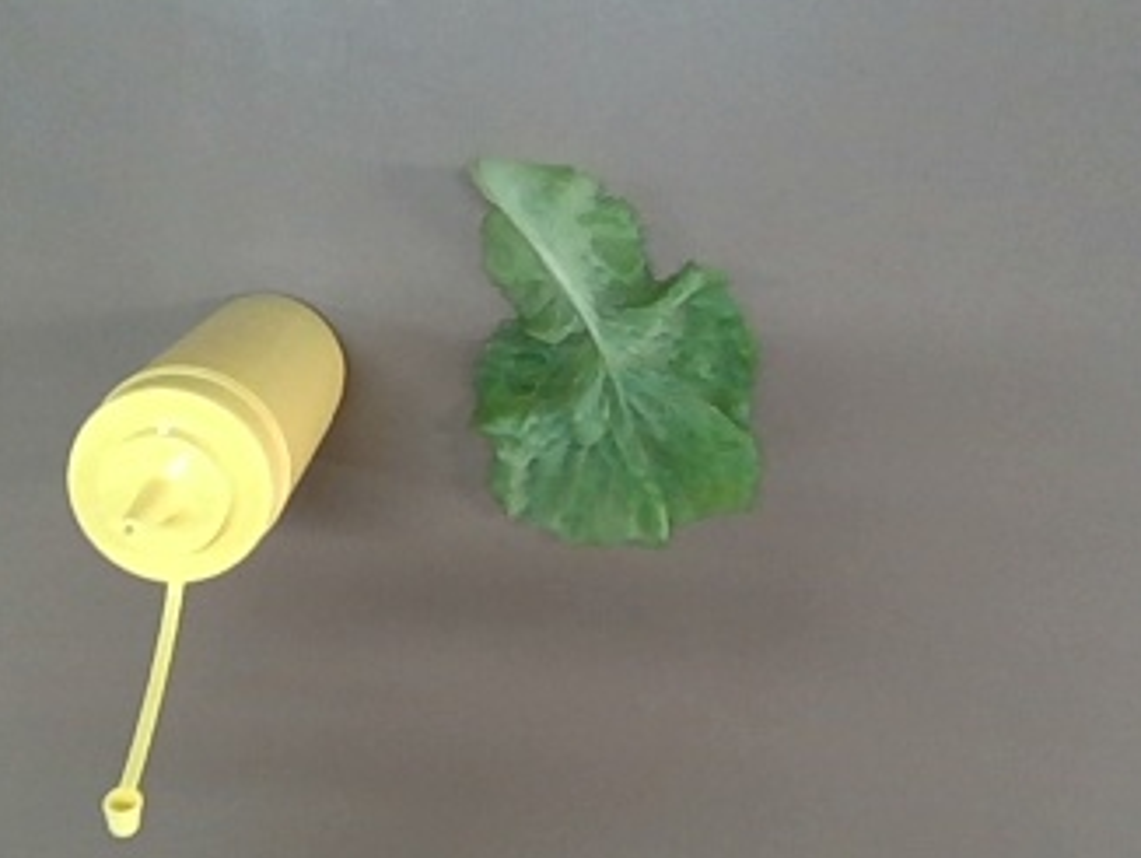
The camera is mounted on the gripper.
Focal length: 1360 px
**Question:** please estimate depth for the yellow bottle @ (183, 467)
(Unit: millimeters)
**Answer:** 394 mm

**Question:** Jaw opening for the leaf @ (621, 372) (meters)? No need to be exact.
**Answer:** 0.11 m

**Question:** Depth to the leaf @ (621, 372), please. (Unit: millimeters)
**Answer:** 544 mm

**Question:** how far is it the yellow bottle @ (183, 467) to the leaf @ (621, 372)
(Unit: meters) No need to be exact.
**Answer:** 0.21 m

